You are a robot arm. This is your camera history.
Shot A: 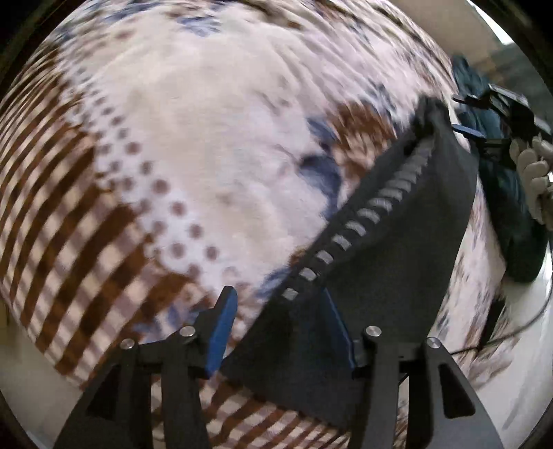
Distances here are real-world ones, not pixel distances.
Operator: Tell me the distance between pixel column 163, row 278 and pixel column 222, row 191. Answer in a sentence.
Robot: The actual distance between pixel column 163, row 278 and pixel column 222, row 191 is close to 8 centimeters.
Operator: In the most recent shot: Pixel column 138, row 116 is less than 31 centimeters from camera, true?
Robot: Yes
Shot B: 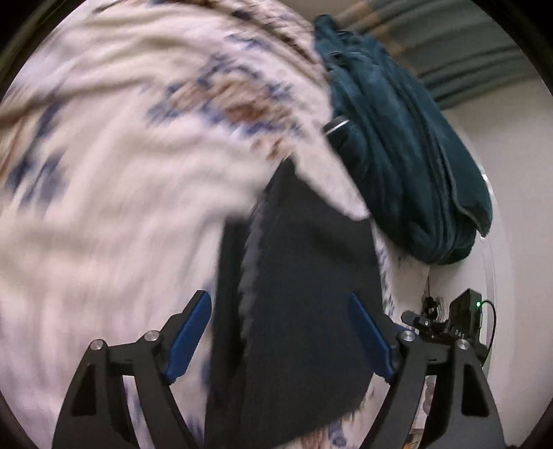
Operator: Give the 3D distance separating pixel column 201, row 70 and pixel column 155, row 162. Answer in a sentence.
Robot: Taking depth into account, pixel column 201, row 70 and pixel column 155, row 162 are 16 centimeters apart.
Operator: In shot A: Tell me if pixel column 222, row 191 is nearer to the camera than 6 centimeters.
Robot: No
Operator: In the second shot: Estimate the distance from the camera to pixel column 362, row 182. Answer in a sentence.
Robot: Measured from the camera, pixel column 362, row 182 is 38 centimeters away.
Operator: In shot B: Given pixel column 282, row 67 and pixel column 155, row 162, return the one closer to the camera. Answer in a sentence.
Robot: Of pixel column 282, row 67 and pixel column 155, row 162, the lower depth value goes to pixel column 155, row 162.
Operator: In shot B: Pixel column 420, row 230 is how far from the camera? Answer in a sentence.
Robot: In camera coordinates, pixel column 420, row 230 has a depth of 37 centimeters.
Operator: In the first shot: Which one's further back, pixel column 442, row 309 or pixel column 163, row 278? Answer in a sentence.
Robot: Out of pixel column 442, row 309 and pixel column 163, row 278, the one further from the camera is pixel column 442, row 309.
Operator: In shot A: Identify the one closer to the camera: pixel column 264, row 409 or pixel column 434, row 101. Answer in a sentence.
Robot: Pixel column 264, row 409 and pixel column 434, row 101 differ in depth, and the closer of them is pixel column 264, row 409.
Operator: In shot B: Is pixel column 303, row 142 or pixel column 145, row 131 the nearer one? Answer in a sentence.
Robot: Of the two, pixel column 303, row 142 and pixel column 145, row 131, the one nearest the camera is pixel column 145, row 131.
